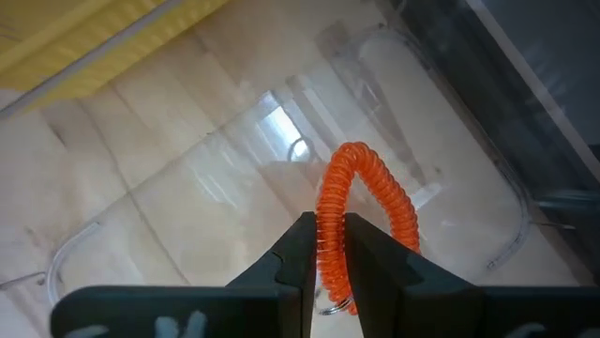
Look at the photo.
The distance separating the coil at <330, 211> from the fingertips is 0.004 m.
